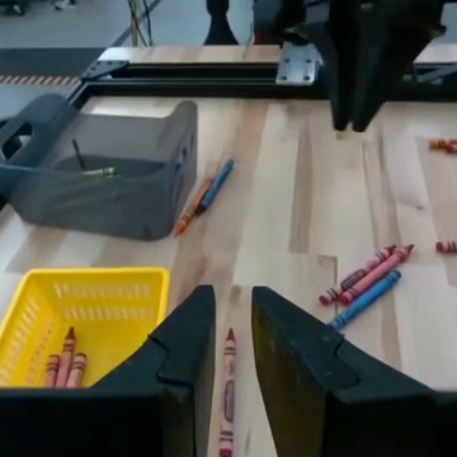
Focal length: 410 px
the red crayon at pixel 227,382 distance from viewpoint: 29.1 cm
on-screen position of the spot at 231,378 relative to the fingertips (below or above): Below
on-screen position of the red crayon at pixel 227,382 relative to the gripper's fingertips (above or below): Below
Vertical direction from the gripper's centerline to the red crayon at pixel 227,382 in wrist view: Down
